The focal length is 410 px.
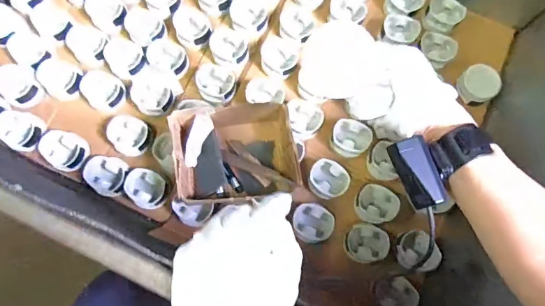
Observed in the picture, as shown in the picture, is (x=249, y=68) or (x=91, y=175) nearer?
(x=91, y=175)

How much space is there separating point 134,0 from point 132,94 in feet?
0.699

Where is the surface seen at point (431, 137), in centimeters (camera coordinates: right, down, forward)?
(15.9, -1.5, 41.5)

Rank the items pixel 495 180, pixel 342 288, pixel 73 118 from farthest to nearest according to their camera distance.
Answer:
pixel 73 118, pixel 342 288, pixel 495 180

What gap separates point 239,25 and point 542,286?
0.724m

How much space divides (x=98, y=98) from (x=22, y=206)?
1.735ft

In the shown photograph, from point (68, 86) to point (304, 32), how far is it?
499 millimetres

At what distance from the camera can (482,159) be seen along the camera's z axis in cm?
39.3

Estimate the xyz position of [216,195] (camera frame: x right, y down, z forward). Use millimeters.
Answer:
(-100, 75, 734)

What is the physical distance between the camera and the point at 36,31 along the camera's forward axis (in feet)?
2.810

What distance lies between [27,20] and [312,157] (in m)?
0.655

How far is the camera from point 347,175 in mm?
794

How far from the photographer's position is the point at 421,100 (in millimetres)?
433

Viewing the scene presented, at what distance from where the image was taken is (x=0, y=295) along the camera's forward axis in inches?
47.97

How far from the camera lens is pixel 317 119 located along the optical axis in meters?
0.833

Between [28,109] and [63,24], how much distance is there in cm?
19.2

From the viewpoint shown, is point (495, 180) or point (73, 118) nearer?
point (495, 180)

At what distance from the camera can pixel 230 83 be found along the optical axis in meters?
0.833

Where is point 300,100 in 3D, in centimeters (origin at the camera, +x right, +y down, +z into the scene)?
(5.6, -10.7, 84.0)

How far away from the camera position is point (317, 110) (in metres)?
0.833

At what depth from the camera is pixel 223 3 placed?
2.827 ft

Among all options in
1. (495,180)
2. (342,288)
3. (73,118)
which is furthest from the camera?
(73,118)
